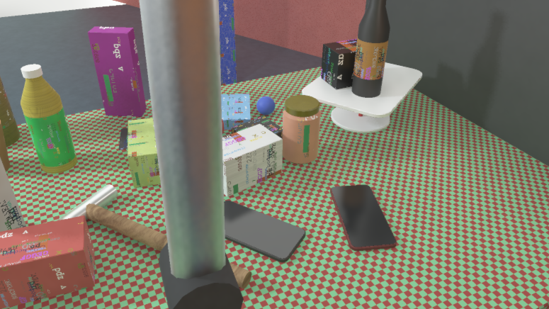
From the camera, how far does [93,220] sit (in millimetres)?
724

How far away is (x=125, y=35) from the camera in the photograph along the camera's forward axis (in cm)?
92.6

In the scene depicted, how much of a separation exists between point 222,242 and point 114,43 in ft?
2.12

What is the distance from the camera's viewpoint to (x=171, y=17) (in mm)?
309

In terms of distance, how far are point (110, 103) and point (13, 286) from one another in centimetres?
51.6

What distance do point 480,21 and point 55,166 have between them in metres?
0.90

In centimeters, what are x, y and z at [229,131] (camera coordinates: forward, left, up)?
(98.1, 9.7, 5.0)

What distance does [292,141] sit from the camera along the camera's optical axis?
0.85 m

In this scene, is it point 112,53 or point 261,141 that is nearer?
point 261,141

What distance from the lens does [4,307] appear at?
0.60 meters

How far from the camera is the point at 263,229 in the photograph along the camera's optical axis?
71.4 centimetres

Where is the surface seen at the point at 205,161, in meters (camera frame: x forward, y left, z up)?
(0.379, 0.058, -0.006)

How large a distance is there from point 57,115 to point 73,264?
317mm

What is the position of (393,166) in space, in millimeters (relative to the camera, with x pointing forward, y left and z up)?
(874, -232, -24)

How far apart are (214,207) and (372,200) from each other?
426mm

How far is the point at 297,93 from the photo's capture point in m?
1.14

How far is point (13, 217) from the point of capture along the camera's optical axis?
27.23 inches

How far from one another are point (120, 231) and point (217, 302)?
30.1 cm

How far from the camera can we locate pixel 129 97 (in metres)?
1.00
